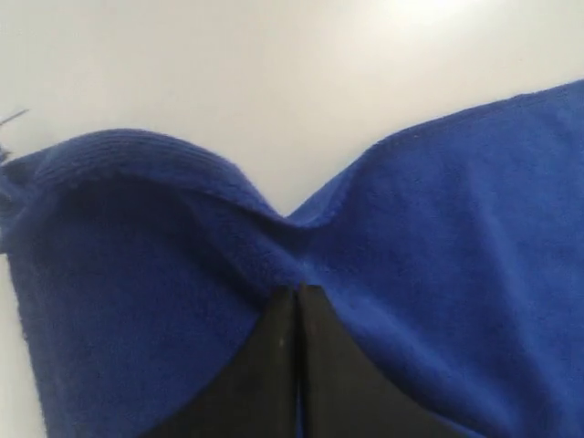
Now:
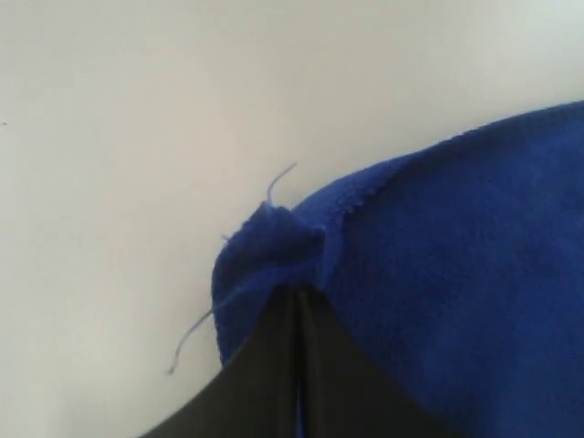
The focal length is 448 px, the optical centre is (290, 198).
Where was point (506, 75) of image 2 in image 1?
[266, 53]
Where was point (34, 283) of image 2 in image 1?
out of view
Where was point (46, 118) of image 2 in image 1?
out of view
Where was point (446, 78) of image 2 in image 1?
[211, 55]
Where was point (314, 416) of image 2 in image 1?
on the gripper
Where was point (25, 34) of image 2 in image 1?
out of view
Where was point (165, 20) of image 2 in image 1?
out of view
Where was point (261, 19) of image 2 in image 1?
out of view
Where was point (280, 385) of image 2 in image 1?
on the gripper
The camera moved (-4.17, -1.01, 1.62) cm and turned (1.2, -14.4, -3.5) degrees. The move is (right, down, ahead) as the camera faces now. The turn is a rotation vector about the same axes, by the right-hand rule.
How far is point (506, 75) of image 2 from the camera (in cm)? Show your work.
Same point in image 1: (266, 53)
Lens distortion: small
Corrected for the turn = (266, 53) rotated by (-1.2, 14.4, 3.5) degrees = (388, 63)
Shift in x = 388 - 506 = -118 px
Pixels from centre = 388 - 290 = 98 px
Depth = (focal length * move right - pixels from centre * move ahead) / shift = (448 * (-4.17) - 98 * 1.62) / (-118) = (-1868.16 - 158.76) / (-118) = -2026.92 / (-118) = 17.2 cm
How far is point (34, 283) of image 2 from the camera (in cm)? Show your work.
Same point in image 1: out of view, so can't triangulate
Estimated depth ≈ 14.7 cm
